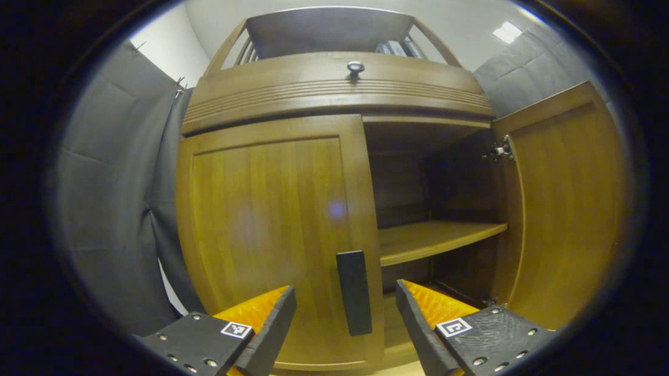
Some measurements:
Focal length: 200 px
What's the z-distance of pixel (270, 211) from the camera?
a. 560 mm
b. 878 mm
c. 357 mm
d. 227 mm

d

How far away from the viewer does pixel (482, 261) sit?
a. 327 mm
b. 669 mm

a

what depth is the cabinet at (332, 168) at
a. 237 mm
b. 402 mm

a

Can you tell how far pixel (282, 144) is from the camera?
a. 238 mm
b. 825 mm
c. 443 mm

a

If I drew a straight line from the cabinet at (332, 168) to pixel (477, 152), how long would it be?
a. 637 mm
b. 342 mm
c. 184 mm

b

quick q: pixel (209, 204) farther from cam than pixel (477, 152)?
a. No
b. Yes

a

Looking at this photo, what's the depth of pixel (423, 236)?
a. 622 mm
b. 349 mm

b

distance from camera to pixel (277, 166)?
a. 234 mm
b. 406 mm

a

